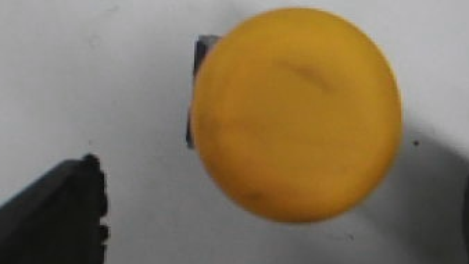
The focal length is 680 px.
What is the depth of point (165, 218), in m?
0.189
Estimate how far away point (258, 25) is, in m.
0.122
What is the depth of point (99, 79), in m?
0.188
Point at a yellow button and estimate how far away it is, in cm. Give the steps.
Position in the image: (296, 113)
Opposite edges: (296, 9), (296, 221)
Span in the image = 221 - 9 = 212 px
True span ≈ 3.8 cm
Depth = focal length * true span / span in the image = 680 * 3.8 / 212 = 12.2 cm
